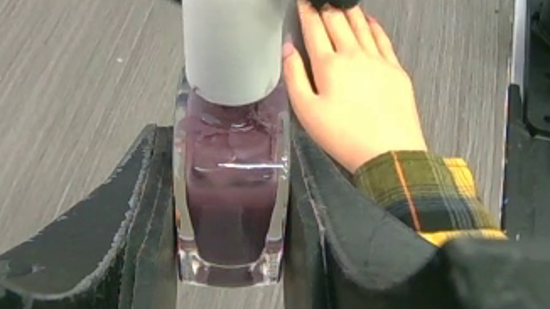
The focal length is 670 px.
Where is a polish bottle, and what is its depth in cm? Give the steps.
Pixel: (233, 139)
Opposite edges: (179, 92), (285, 92)
Size in pixels = 285 - 179 = 106 px
True size ≈ 1.8 cm
Depth = focal length · true size / size in pixels = 670 · 1.8 / 106 = 11.4 cm
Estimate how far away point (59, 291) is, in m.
0.061
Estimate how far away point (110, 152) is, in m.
0.457
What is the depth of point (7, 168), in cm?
45.1
